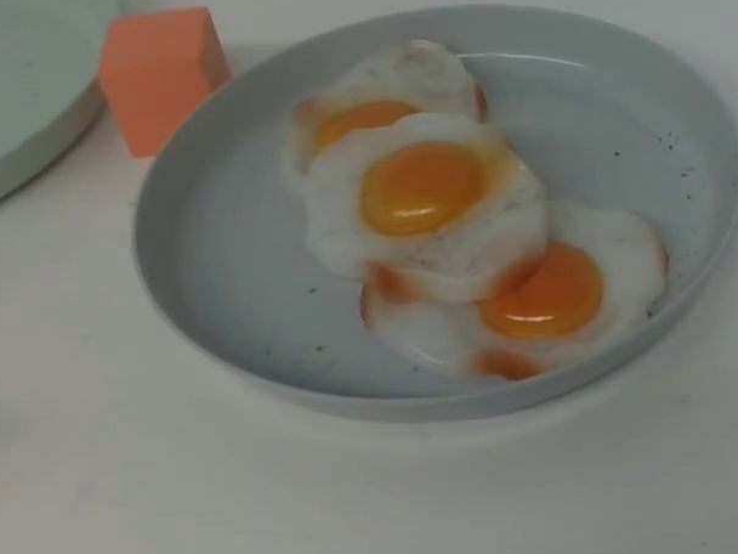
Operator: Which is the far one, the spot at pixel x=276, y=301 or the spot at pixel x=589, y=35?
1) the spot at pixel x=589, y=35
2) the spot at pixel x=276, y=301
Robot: 1) the spot at pixel x=589, y=35
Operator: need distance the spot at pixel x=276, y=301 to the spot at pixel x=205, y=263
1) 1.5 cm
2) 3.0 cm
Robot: 2) 3.0 cm
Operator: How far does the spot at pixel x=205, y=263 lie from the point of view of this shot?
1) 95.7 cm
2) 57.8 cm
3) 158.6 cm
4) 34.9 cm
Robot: 4) 34.9 cm
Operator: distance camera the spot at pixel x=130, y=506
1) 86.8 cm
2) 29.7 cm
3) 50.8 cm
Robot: 2) 29.7 cm
